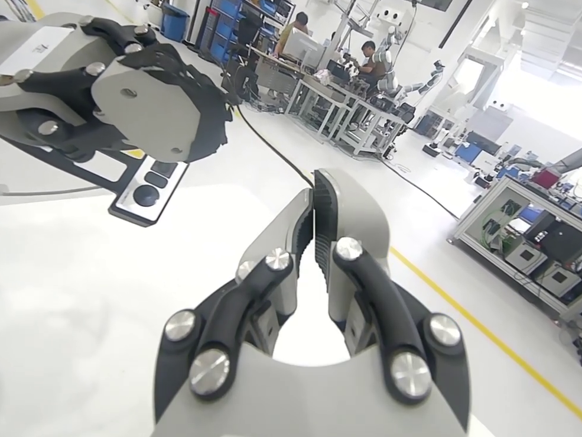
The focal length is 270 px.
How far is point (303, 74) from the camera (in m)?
3.983
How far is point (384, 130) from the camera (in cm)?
445.9
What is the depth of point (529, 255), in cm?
259.9
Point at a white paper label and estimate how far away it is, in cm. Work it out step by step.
Location: (44, 42)
Opposite edges: (7, 75), (60, 27)
Size in the image = √((60 - 7)² + (75 - 27)²) = 72 px
True size ≈ 3.7 cm
Depth = focal length · true size / size in the image = 270 · 3.7 / 72 = 13.9 cm
